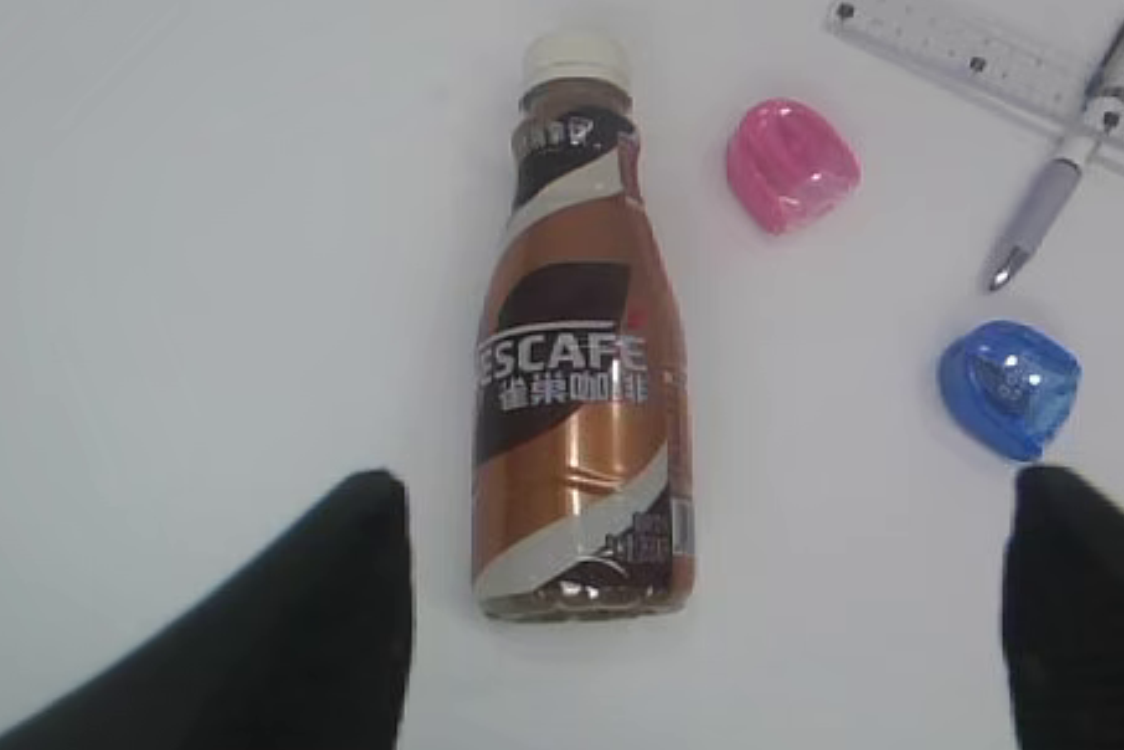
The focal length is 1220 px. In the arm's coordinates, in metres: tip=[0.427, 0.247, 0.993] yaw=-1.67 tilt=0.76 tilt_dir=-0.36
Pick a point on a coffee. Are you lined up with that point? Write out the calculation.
Coffee: pixel (581, 401)
Spot straight below the gripper: (487, 640)
Error right in the picture ~ 0.015 m
Error up in the picture ~ 0.055 m
Picture right, in the arm's axes = (cos(yaw), sin(yaw)) = (cos(-1.67), sin(-1.67)) = (-0.099, -0.995)
Picture up, in the arm's axes = (-sin(yaw), cos(yaw)) = (0.995, -0.099)
Move = error right * picture right + error up * picture up = 0.015 * (-0.099, -0.995) + 0.055 * (0.995, -0.099) = (0.053, -0.020) m
Target = tip + move = (0.427, 0.247) + (0.053, -0.020) = (0.480, 0.227) m
Distance to move = sqrt(0.053**2 + (-0.020)**2) = 0.057 m
Lined up (within 0.02 m)? 0.057 >= 0.02, so no
